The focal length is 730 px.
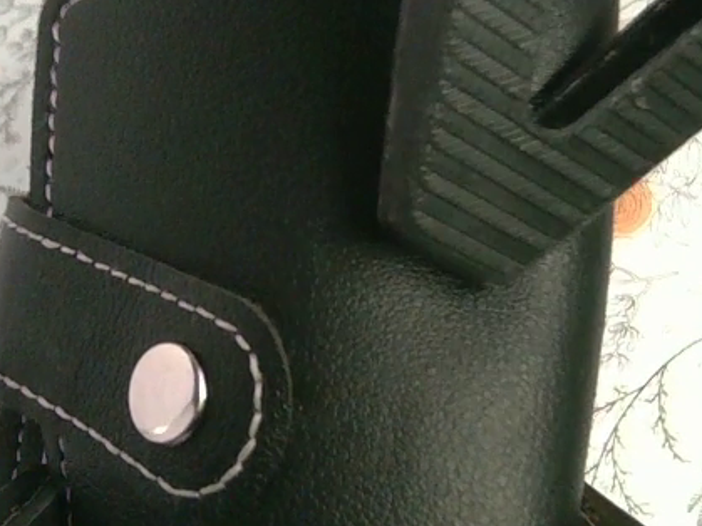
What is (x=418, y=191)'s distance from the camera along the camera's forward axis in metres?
0.06

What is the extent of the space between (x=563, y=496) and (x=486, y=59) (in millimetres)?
44

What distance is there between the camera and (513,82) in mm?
61

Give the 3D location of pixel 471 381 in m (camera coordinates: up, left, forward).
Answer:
(-0.011, -0.011, 0.070)

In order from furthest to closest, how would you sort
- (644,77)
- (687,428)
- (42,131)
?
(687,428) > (42,131) > (644,77)

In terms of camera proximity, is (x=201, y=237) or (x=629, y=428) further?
(x=629, y=428)

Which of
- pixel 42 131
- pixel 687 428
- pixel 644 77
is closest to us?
pixel 644 77

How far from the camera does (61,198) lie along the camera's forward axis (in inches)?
3.21

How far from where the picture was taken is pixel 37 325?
79mm

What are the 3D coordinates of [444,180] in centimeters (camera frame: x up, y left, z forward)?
(0.7, -0.8, 6.4)

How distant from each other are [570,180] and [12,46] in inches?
19.75

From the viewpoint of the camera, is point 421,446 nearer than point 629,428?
Yes

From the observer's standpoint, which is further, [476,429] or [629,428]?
[629,428]

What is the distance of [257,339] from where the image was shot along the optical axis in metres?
0.07

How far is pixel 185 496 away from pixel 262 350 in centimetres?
1.7

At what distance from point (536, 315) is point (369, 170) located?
0.071ft

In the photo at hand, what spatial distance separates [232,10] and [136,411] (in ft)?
0.14

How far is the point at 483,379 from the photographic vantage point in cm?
7.0

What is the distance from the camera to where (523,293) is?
2.83 inches

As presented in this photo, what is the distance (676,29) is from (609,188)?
0.048 feet

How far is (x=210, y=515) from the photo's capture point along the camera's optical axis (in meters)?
0.07

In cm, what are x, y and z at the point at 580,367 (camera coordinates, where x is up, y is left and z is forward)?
(-1.1, -2.3, 7.7)

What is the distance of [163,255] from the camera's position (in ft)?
0.24
